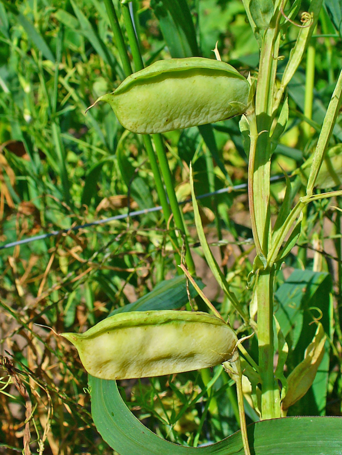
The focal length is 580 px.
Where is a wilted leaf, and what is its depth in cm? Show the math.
Location: (305, 370)
Edge pixels: (285, 411), (322, 326)
Size in pixels = √((322 - 285)² + (411 - 326)²) = 93 px
Actual size ≈ 3.1 cm
Depth = focal length · actual size / size in pixels = 580 · 3.1 / 93 = 19.3 cm
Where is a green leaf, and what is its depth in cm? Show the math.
Location: (211, 258)
Edge pixels: (191, 169), (245, 320)
Size in pixels = √((245 - 191)² + (320 - 169)²) = 160 px
Actual size ≈ 5.1 cm
Depth = focal length · actual size / size in pixels = 580 · 5.1 / 160 = 18.5 cm
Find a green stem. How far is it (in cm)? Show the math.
Location: (263, 219)
Edge pixels: (266, 31), (266, 418)
Size in pixels = 418 - 31 = 387 px
Actual size ≈ 11.7 cm
Depth = focal length · actual size / size in pixels = 580 · 11.7 / 387 = 17.5 cm
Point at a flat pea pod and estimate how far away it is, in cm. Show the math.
Location: (153, 344)
Edge pixels: (77, 349), (235, 338)
Size in pixels = √((235 - 77)² + (349 - 338)²) = 158 px
Actual size ≈ 4.4 cm
Depth = focal length · actual size / size in pixels = 580 · 4.4 / 158 = 16.2 cm
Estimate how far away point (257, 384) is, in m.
0.184
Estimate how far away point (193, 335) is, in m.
0.162
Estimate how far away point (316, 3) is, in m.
0.177
